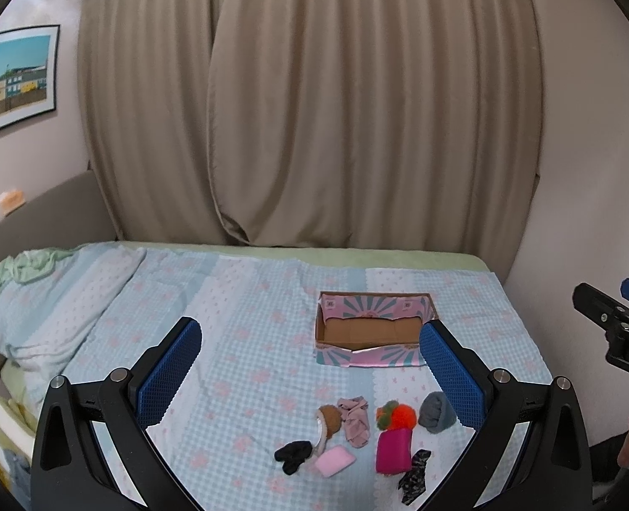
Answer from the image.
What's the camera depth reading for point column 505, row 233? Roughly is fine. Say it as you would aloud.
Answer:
Nine hundred forty millimetres.
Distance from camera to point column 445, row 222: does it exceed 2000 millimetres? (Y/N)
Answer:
N.
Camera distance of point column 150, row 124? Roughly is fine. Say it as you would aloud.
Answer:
Eight hundred sixty-three millimetres.
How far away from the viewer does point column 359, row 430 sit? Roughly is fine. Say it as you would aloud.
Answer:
Four hundred eighty millimetres.
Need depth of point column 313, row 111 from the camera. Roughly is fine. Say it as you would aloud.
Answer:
Eight hundred thirteen millimetres.
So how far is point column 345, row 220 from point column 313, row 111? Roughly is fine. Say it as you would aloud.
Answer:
Four hundred fifty-nine millimetres.
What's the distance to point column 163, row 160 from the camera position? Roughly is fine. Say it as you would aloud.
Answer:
Nine hundred forty millimetres.
